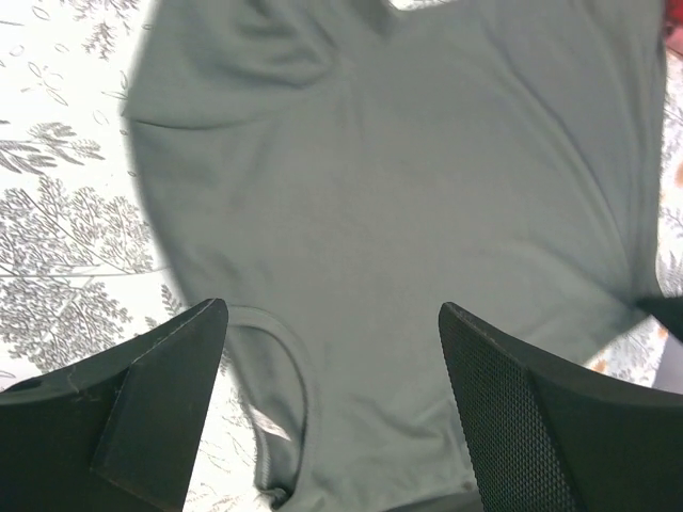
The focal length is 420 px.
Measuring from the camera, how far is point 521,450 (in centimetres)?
8.3

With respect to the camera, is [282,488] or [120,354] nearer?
[120,354]

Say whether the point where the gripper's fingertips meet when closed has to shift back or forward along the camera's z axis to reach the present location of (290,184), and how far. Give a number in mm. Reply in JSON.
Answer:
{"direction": "forward", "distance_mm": 126}

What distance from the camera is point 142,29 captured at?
0.703ft

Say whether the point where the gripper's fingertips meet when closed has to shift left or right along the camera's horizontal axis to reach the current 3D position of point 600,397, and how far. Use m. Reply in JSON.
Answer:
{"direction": "right", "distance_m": 0.043}

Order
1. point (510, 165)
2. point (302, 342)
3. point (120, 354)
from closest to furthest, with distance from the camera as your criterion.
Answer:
point (120, 354)
point (302, 342)
point (510, 165)

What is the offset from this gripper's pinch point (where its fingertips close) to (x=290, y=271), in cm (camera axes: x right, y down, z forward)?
(-2.8, -1.0, 14.1)

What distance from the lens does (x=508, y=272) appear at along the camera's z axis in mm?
410

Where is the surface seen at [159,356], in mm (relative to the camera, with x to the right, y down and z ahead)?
(-40, 22, 95)

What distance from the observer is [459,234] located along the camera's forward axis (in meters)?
0.363

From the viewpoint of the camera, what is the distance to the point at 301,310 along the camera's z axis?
0.991 feet

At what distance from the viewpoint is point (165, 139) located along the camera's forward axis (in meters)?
0.232

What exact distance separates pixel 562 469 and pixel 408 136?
0.906 ft

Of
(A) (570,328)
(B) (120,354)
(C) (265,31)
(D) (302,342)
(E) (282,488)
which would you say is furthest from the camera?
(A) (570,328)

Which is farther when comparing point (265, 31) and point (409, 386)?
point (409, 386)

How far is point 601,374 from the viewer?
0.272ft

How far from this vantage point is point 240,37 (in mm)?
239

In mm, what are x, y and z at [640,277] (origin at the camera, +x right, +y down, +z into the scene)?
(413, 24, 555)

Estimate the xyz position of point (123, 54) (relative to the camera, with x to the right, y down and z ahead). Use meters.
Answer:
(-0.108, -0.105, 0.213)

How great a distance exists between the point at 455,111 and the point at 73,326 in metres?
0.303

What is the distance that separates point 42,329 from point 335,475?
0.838 ft

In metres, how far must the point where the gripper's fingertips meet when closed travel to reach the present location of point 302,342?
0.166

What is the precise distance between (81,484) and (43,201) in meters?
0.189

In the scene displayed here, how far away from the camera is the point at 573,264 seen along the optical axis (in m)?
0.464

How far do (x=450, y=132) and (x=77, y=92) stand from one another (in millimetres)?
256

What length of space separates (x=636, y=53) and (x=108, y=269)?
534 mm

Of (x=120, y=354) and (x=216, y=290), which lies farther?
(x=216, y=290)
